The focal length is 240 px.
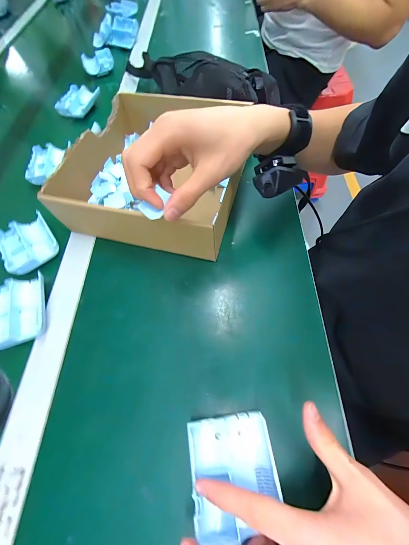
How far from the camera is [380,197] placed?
208 millimetres

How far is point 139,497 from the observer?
223 mm

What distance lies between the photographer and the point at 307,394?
262 mm

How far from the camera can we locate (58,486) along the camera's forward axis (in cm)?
22.1

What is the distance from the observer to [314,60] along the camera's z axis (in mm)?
714

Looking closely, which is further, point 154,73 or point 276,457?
point 154,73

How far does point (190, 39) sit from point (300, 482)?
0.993 meters

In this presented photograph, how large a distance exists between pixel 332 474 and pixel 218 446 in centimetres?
9.1

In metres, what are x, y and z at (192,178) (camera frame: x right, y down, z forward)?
(-0.011, -0.084, 0.212)

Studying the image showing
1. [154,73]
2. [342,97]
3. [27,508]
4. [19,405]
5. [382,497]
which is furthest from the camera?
[342,97]

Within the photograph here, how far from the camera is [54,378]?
27.0 cm

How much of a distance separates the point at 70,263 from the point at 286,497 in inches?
13.60

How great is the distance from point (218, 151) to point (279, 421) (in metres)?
0.273

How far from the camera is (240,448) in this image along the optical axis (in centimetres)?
21.3

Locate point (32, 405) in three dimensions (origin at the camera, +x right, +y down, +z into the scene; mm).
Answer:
(-185, 144, 255)

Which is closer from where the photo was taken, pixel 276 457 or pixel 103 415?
pixel 276 457

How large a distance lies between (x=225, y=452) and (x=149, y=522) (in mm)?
92

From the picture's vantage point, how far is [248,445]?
0.213 m

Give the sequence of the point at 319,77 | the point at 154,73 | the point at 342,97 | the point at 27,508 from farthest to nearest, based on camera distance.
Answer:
1. the point at 342,97
2. the point at 319,77
3. the point at 154,73
4. the point at 27,508

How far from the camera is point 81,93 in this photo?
50.1 centimetres

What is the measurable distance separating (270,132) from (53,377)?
34.9cm

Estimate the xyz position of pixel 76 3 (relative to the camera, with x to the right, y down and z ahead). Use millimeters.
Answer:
(-473, -991, 874)

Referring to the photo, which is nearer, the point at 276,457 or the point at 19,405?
the point at 276,457
